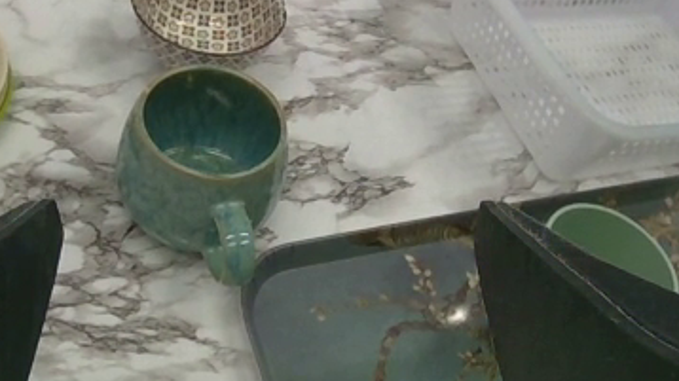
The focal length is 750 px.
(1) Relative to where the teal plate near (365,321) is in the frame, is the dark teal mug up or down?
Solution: up
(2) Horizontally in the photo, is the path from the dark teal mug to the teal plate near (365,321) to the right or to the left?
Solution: right
